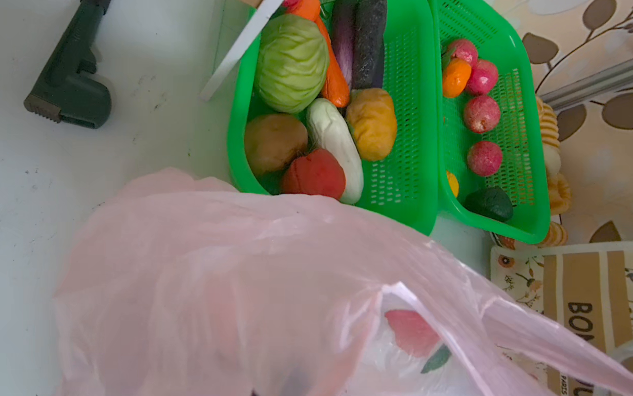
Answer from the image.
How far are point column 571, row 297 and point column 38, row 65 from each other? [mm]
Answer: 699 mm
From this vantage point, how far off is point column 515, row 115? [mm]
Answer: 639 mm
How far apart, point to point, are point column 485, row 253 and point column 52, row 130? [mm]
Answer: 646 mm
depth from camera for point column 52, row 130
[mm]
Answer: 286 mm
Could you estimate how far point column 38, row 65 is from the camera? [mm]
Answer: 288 mm
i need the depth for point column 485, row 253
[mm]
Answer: 629 mm
